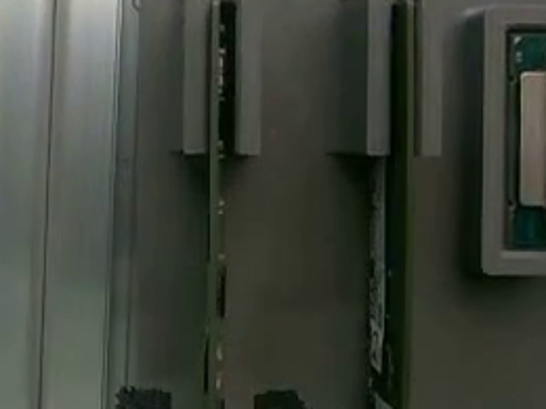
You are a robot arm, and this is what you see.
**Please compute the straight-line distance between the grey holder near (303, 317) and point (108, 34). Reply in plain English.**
They're about 7.9 cm apart.

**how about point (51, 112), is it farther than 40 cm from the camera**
No.

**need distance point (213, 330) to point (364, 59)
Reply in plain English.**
It comes to 6.3 cm.

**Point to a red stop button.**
There isn't a red stop button in this view.

